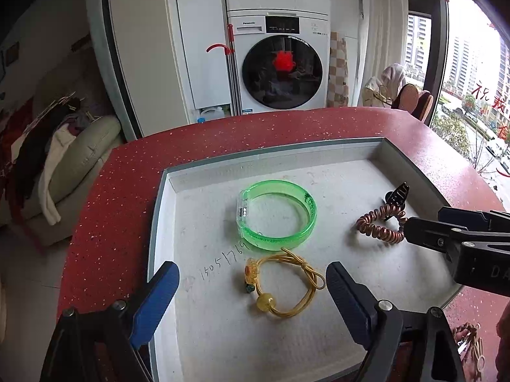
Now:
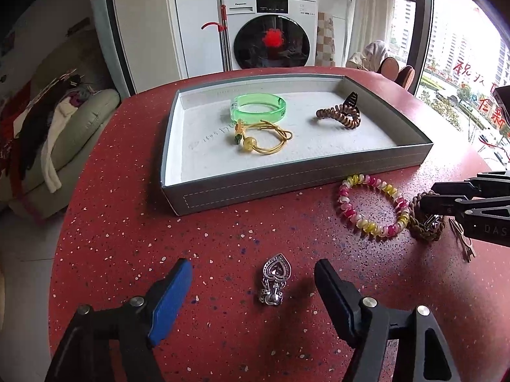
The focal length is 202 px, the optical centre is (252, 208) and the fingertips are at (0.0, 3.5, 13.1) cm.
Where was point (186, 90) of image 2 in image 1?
[177, 169]
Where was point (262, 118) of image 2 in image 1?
[284, 245]
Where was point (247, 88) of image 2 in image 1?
[261, 164]
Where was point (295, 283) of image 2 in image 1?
out of view
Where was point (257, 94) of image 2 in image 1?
[275, 181]
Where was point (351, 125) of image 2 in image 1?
[397, 239]
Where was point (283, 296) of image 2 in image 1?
out of view
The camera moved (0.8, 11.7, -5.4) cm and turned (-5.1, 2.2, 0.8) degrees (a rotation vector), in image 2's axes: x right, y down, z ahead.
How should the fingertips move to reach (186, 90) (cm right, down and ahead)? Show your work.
Same point in image 1: (177, 169)
Lens distortion: too large to triangulate
Depth ≈ 25.3 cm
Right of the camera ≈ -9.9 cm
Down from the camera ≈ -17.6 cm
Offset = (right, down, depth) − fingertips = (-9.9, -17.6, 25.3) − (0.0, 3.5, 13.1) = (-9.9, -21.1, 12.2) cm
Between the fingers? no
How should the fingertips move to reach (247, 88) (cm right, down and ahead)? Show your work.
Same point in image 1: (261, 164)
Lens distortion: too large to triangulate
Depth ≈ 27.3 cm
Right of the camera ≈ -0.7 cm
Down from the camera ≈ -18.6 cm
Offset = (right, down, depth) − fingertips = (-0.7, -18.6, 27.3) − (0.0, 3.5, 13.1) = (-0.7, -22.1, 14.2) cm
Between the fingers? no
